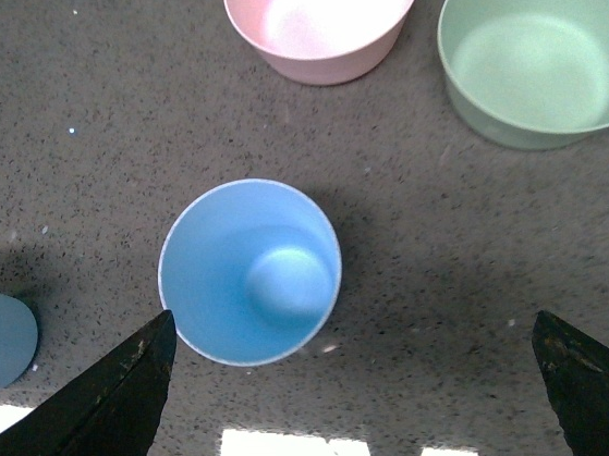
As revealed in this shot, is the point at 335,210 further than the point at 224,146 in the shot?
No

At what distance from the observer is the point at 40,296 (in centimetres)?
27.7

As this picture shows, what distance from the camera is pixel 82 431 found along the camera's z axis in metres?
0.065

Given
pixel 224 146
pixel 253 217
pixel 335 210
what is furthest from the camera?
pixel 224 146

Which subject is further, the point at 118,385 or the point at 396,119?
the point at 396,119

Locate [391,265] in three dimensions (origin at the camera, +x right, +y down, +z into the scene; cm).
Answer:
(5.0, 2.1, 24.7)

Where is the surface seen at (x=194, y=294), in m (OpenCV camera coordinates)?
(-0.050, 0.030, 0.197)

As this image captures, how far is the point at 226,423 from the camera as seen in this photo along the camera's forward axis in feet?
0.782

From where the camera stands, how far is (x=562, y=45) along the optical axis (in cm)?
25.9

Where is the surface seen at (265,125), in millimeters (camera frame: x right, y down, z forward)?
(-26, -67, 283)

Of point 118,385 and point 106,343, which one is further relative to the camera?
point 106,343

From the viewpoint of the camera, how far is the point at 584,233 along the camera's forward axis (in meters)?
0.234

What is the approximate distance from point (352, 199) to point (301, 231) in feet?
0.167

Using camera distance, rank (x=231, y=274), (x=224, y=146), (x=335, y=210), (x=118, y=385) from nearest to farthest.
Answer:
1. (x=118, y=385)
2. (x=231, y=274)
3. (x=335, y=210)
4. (x=224, y=146)

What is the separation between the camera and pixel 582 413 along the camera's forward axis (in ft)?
0.274

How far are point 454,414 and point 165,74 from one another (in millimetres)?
284

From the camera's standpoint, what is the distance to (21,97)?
324 mm

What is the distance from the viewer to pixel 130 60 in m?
0.317

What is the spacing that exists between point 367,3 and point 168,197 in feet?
0.609

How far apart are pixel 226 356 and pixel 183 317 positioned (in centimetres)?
2.5

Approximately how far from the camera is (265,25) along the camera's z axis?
0.295 meters

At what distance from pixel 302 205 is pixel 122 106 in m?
0.191

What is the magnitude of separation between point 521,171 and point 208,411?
22.5cm
